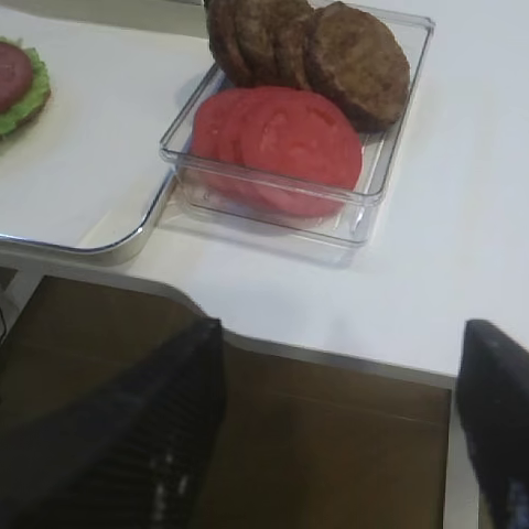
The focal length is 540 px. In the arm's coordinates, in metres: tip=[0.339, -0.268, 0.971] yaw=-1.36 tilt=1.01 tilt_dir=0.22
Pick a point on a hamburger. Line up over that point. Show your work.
Hamburger: at (10, 83)
Going straight down, the gripper lands at: (345, 499)
Offset right in the picture ≈ -0.222 m
Offset up in the picture ≈ 0.247 m
Picture right, in the arm's axes = (cos(yaw), sin(yaw)) = (cos(-1.36), sin(-1.36)) = (0.209, -0.978)
Picture up, in the arm's axes = (-sin(yaw), cos(yaw)) = (0.978, 0.209)
Move = offset right × picture right + offset up × picture up = -0.222 × (0.209, -0.978) + 0.247 × (0.978, 0.209) = (0.195, 0.269) m
New position = tip + move = (0.339, -0.268) + (0.195, 0.269) = (0.534, 0.001) m
Distance to move = √(0.195² + 0.269²) = 0.332 m
Lined up already (within 0.02 m)? 0.332 ≥ 0.02, so no
